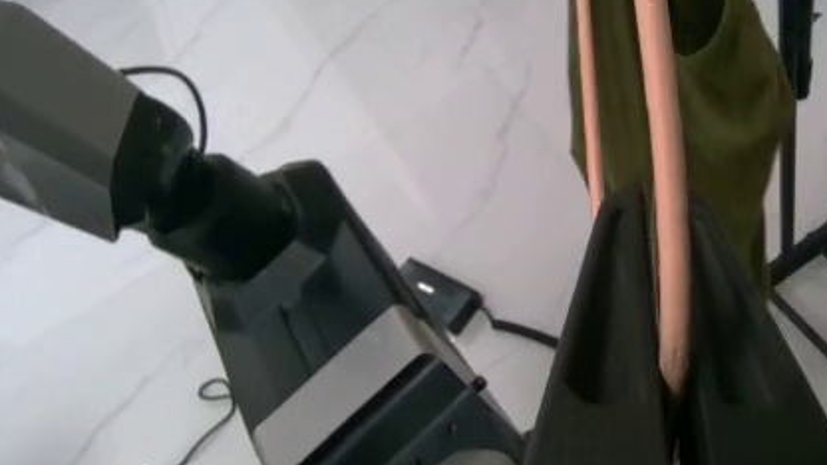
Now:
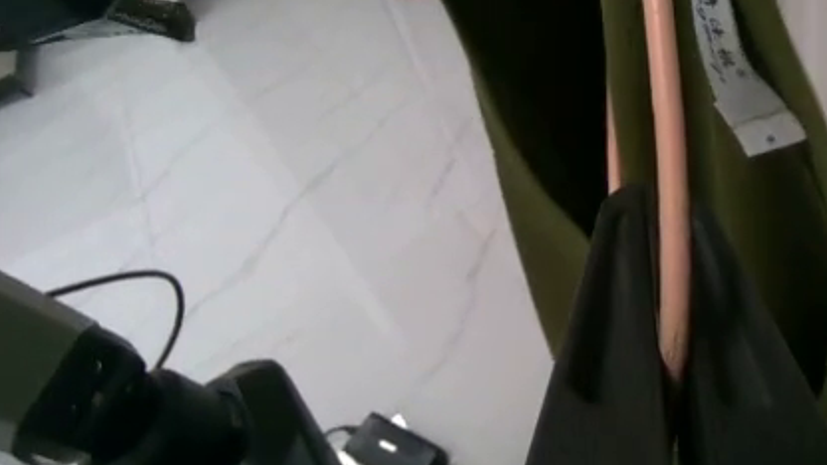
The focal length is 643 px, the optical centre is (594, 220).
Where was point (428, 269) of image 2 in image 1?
[458, 127]
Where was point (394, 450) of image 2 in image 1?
[432, 291]
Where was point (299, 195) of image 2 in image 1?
[328, 57]
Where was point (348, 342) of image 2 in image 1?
[384, 196]
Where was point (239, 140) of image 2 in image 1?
[265, 3]
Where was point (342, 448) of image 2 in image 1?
hidden
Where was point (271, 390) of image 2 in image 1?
[317, 185]
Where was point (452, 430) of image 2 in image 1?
[485, 275]
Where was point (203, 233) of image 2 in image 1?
[237, 95]
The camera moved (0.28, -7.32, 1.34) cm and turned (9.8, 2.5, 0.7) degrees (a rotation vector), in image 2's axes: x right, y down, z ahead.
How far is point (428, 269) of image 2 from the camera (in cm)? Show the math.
In image 1: (458, 127)
Lens distortion: small
Without the rotation = (458, 127) rotated by (-9.8, -2.5, -0.7) degrees = (429, 239)
Parallax in y = 239 - 269 = -30 px
Pixels from centre = 239 - 220 = 19 px
Depth = (focal length * move down - pixels from centre * move ahead) / parallax = (643 * (-7.32) - 19 * 1.34) / (-30) = (-4706.76 - 25.46) / (-30) = -4732.22 / (-30) = 157.7 cm
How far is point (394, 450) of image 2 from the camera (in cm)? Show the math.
In image 1: (432, 291)
Lens distortion: small
Without the rotation = (432, 291) rotated by (-9.8, -2.5, -0.7) degrees = (397, 410)
Parallax in y = 410 - 450 = -40 px
Pixels from centre = 410 - 220 = 190 px
Depth = (focal length * move down - pixels from centre * move ahead) / parallax = (643 * (-7.32) - 190 * 1.34) / (-40) = (-4706.76 - 254.6) / (-40) = -4961.36 / (-40) = 124.0 cm
